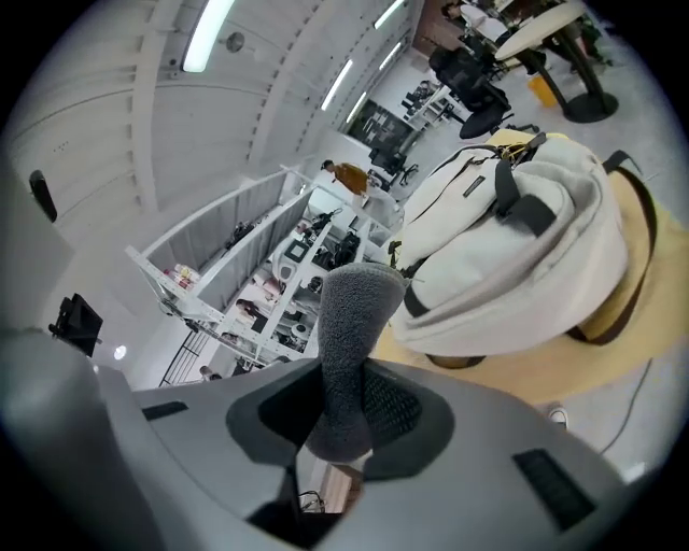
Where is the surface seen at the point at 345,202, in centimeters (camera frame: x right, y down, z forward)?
(2.6, -101.8, 204.8)

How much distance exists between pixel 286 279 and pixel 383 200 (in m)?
2.69

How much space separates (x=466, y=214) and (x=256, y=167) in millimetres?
3576

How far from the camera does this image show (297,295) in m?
2.05

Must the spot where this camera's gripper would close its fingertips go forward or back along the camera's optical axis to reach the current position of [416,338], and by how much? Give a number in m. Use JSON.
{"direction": "forward", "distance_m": 0.105}

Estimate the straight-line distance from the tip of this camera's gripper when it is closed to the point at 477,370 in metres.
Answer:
0.23

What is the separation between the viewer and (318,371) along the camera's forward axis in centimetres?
9.5

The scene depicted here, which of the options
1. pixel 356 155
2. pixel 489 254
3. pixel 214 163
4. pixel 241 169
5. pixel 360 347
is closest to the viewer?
pixel 360 347

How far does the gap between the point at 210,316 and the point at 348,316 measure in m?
0.84

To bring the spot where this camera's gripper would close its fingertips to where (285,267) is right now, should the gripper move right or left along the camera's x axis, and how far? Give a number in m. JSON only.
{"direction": "left", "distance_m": 0.427}

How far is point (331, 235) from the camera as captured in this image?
8.157ft

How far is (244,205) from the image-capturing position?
4.695ft

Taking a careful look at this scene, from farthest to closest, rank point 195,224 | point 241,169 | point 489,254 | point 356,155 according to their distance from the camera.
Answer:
point 356,155 > point 241,169 > point 195,224 > point 489,254

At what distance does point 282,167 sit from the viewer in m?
1.84

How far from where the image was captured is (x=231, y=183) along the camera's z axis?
2.03 metres

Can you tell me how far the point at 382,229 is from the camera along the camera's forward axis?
2206mm

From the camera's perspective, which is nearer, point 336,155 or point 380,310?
point 380,310

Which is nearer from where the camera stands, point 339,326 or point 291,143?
point 339,326

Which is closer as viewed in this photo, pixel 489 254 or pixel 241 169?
pixel 489 254

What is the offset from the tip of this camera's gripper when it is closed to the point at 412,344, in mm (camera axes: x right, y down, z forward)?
(108, 43, 110)

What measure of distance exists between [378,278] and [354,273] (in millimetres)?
15

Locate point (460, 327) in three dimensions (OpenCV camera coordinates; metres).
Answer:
(0.132, 0.055, 0.156)

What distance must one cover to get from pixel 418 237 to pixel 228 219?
1654mm

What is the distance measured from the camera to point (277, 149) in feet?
9.32

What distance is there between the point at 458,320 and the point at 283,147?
174.90 inches

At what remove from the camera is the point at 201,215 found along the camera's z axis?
0.92 metres

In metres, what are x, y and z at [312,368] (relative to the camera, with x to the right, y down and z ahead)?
(-0.019, 0.055, 0.091)
